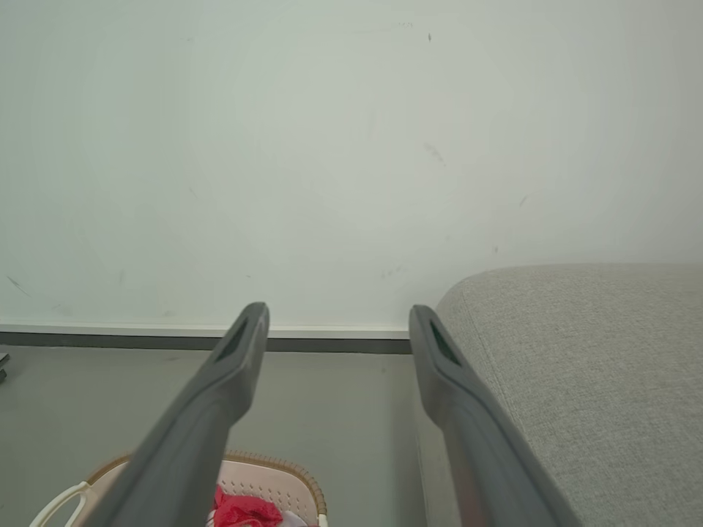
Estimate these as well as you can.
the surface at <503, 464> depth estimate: 5.9 cm
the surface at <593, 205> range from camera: 63.1 cm
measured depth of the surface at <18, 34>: 55.1 cm
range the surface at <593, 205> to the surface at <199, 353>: 85.6 cm
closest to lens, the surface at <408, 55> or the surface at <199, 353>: The surface at <408, 55>
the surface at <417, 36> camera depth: 53.7 cm
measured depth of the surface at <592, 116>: 56.9 cm
